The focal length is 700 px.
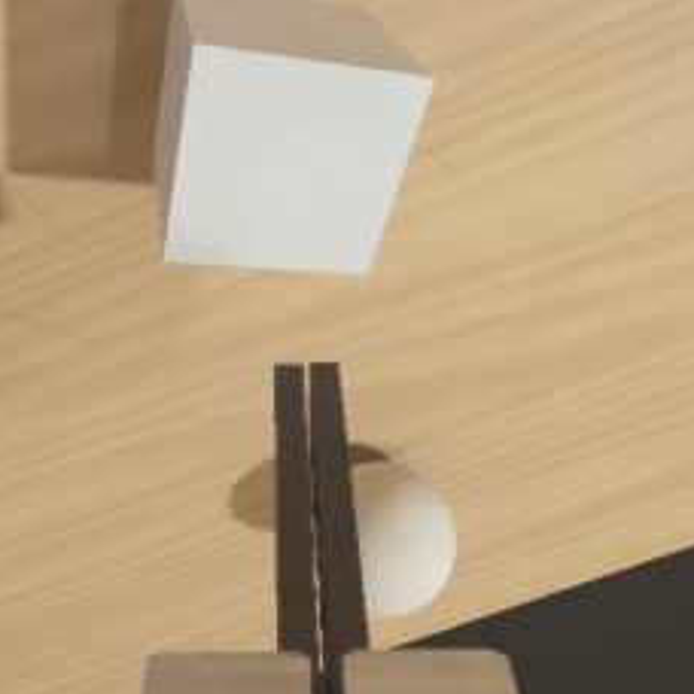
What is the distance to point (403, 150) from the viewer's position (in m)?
0.105

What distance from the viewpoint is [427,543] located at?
0.619 ft

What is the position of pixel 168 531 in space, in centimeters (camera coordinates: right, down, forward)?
(-5.5, 5.4, 21.3)

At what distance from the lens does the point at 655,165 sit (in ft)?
0.548

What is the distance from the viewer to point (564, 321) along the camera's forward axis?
0.640 feet

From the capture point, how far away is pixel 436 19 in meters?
0.128

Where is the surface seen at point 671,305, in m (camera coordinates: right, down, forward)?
(0.086, -0.013, 0.202)

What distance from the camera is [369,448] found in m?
0.211

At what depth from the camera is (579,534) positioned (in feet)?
0.903

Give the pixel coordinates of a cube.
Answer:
[281, 129]

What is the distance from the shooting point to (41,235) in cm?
13.6

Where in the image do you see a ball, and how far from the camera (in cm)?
[400,537], 18.6 cm
